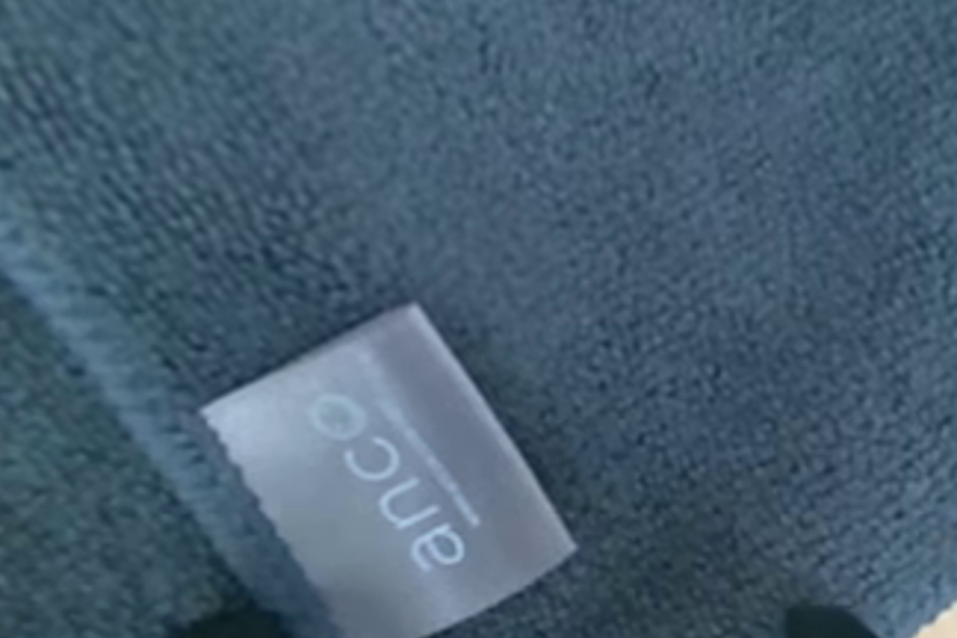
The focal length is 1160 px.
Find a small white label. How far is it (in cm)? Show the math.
Position in the image: (391, 477)
Edges: (311, 354), (473, 615)
Size in the image = √((473 − 311)² + (615 − 354)²) = 307 px
Real size ≈ 2.6 cm
Depth = focal length × real size ÷ size in the image = 1160 × 2.6 ÷ 307 = 9.8 cm
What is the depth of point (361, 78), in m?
0.090
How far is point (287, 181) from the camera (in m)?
0.089
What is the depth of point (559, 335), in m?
0.100
